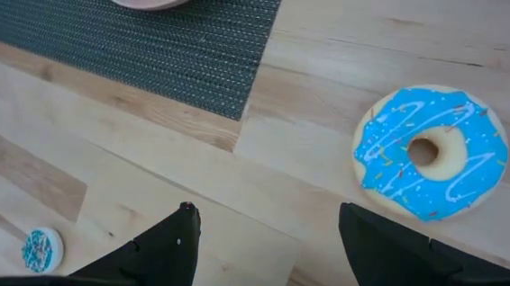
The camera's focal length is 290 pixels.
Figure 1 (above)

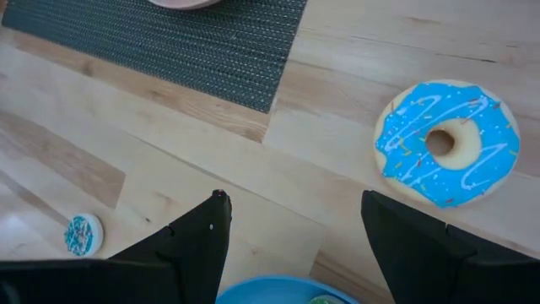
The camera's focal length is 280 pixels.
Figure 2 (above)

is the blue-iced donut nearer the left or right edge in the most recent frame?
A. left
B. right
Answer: B. right
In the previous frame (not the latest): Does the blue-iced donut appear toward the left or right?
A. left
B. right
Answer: B. right
